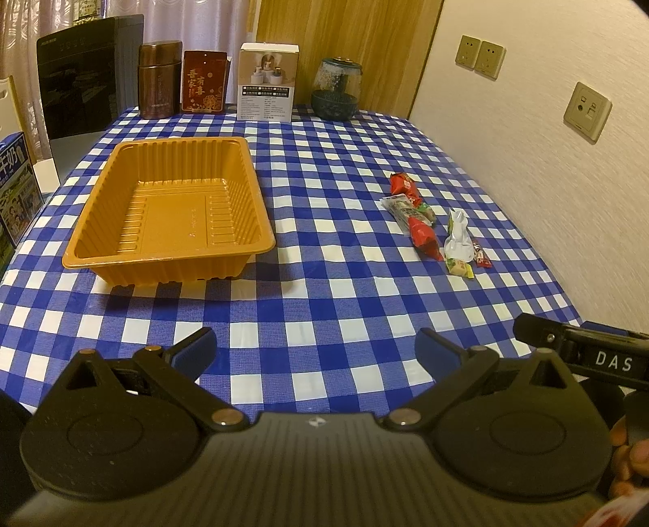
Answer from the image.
Camera-to-orange tray near (x=170, y=211) range? Use a full sentence. Answer: The camera is separated from the orange tray near (x=170, y=211) by 38.6 centimeters.
Depth of the white box near (x=268, y=83) from the viewer? Use a full sentence. Answer: Seen from the camera, the white box near (x=268, y=83) lies at a depth of 61.0 centimeters.
What's the distance to pixel (x=97, y=226) from the camera position? Tell me briefly. Answer: Looking through the camera, pixel (x=97, y=226) is about 27.8 centimeters away.
